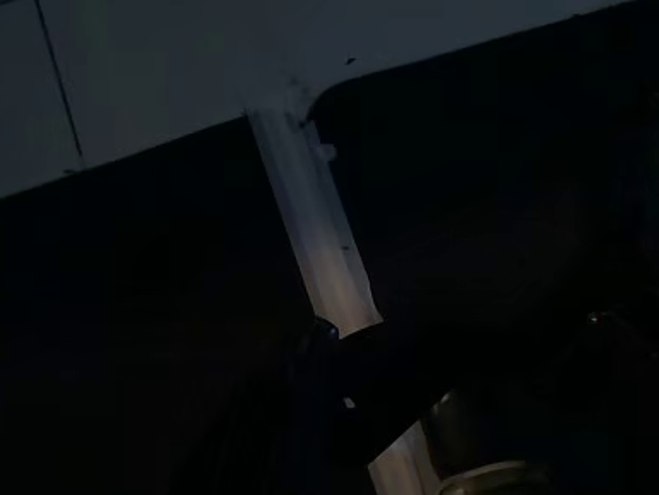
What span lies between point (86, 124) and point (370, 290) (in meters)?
0.331

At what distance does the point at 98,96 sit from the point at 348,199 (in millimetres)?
274

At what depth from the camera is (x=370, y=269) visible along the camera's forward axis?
68.2 centimetres

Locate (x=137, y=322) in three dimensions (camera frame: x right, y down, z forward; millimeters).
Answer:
(-188, 74, 713)

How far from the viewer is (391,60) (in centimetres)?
67.9

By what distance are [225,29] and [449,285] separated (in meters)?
0.337

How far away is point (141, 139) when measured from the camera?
28.12 inches

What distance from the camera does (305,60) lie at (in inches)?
27.18

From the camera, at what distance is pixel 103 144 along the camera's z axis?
0.720 m

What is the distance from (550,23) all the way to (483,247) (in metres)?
0.229

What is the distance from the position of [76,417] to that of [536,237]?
1.610ft

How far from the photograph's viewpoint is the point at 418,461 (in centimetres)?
67.8

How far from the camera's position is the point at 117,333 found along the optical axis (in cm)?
71.6

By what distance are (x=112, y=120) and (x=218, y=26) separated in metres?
0.142

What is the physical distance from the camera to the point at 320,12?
689 millimetres

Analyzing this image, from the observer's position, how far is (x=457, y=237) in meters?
0.670

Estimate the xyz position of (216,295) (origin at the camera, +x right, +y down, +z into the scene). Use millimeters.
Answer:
(-109, 47, 702)

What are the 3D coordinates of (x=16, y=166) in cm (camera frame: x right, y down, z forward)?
(-31.4, -8.2, 73.3)
